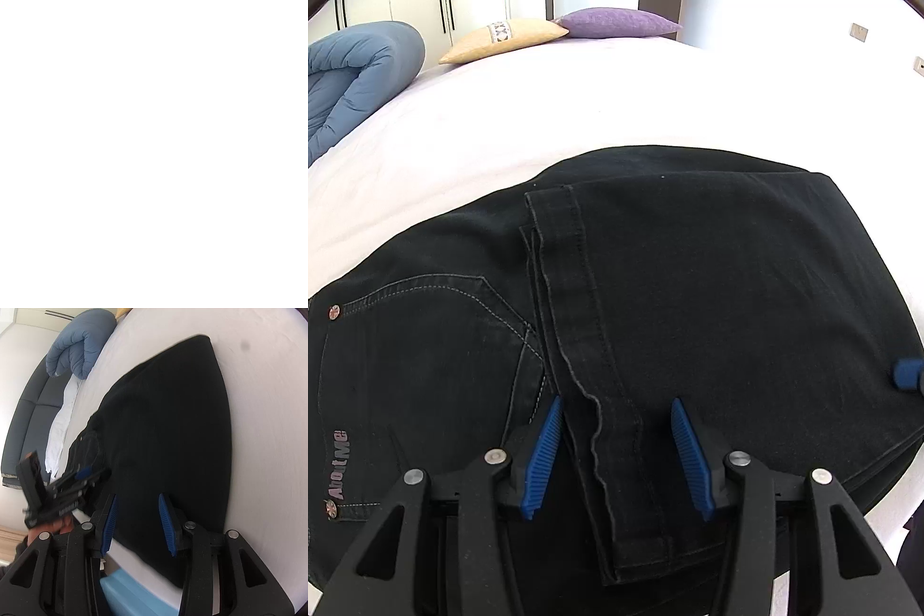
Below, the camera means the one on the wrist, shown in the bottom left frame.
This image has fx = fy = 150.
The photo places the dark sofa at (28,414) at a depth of 111.5 cm.
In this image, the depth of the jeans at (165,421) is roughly 14.8 cm.
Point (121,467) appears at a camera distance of 20.8 cm.
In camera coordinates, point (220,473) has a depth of 10.7 cm.
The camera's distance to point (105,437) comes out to 25.7 cm.
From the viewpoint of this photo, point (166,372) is 14.6 cm away.
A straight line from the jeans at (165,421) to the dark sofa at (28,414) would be 182.0 cm long.
